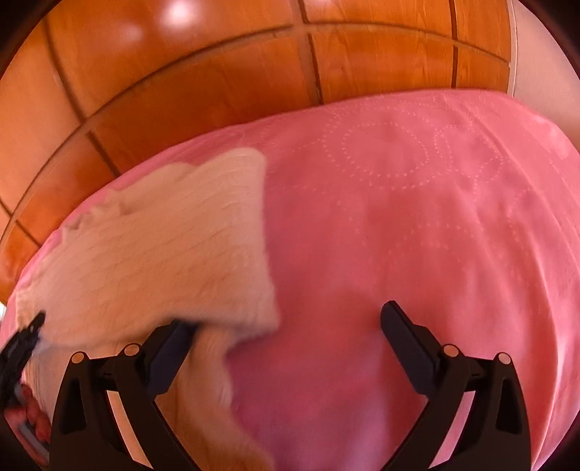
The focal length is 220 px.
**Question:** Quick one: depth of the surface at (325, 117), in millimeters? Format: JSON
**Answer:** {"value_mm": 237}

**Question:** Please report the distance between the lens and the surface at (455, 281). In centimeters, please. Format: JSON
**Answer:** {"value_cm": 10.7}

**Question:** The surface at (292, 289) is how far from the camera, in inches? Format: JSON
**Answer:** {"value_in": 5.0}

